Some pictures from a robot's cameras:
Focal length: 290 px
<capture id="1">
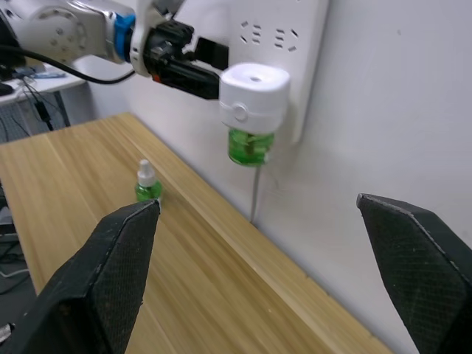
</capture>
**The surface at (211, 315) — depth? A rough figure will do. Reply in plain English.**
The depth is 0.35 meters.

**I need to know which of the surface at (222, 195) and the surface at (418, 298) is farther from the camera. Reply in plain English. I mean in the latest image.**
Farther: the surface at (222, 195)

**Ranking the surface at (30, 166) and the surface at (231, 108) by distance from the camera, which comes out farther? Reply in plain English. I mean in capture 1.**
The surface at (30, 166) is further.

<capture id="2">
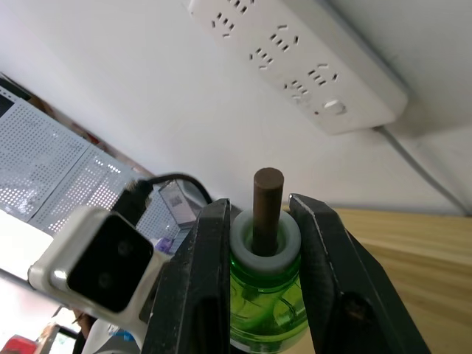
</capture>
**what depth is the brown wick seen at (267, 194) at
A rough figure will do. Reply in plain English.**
Roughly 0.07 meters from the viewpoint.

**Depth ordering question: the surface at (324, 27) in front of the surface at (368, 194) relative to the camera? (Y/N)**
Y

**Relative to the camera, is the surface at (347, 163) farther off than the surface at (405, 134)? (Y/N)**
Y

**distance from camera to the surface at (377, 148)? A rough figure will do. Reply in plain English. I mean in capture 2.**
Roughly 0.32 meters.

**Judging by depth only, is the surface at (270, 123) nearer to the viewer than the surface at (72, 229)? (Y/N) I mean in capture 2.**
N

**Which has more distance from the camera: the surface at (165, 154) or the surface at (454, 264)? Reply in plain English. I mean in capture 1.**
The surface at (165, 154) sits farther back.

